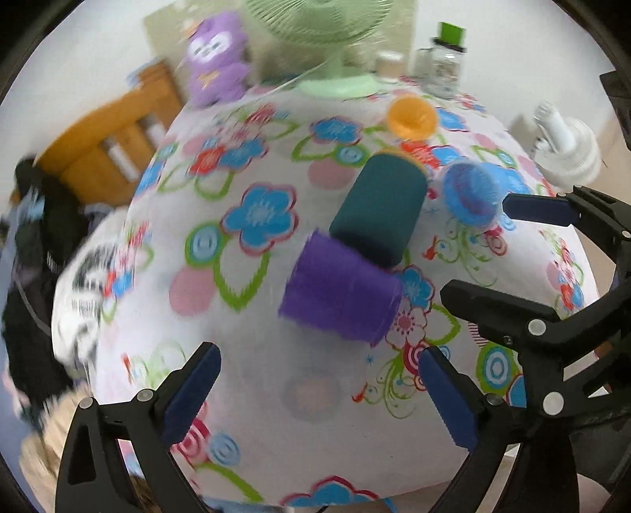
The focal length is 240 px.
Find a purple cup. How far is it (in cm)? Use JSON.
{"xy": [334, 289], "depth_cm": 14.7}
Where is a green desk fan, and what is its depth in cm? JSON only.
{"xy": [336, 79], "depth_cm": 36.0}
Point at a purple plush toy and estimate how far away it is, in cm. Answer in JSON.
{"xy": [224, 82], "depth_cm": 34.0}
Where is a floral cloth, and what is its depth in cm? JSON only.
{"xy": [307, 417], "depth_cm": 16.7}
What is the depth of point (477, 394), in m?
0.07
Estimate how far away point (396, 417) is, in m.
0.16
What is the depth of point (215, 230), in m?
0.24
